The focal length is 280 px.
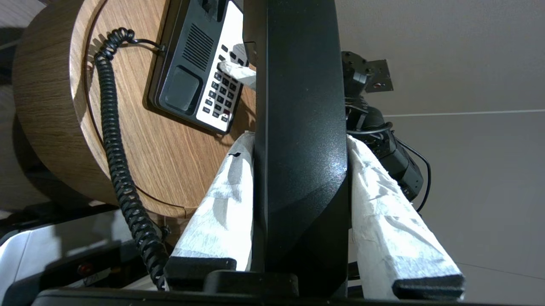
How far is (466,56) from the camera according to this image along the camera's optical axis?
0.709 meters

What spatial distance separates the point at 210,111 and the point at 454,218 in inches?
32.61

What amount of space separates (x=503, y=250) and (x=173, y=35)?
1.000m

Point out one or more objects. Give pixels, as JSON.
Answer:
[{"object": "glossy black phone handset", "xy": [298, 106]}]

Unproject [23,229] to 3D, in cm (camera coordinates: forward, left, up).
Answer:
(53.4, 49.0, -14.0)

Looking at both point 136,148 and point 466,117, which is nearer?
point 136,148

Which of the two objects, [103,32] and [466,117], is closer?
[103,32]

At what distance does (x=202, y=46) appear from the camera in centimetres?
40.5

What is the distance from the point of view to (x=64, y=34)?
0.977 ft

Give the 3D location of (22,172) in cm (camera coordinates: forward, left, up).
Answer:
(72.8, 67.0, -3.9)

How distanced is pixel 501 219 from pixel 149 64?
3.254 feet

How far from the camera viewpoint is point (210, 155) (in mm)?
493

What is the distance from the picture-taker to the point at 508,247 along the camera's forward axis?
790mm

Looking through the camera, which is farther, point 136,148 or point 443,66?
point 443,66

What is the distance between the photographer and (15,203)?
2.357 feet

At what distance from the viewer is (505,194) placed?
0.815m

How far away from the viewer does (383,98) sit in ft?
3.088

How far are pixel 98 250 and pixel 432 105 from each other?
107.7 centimetres
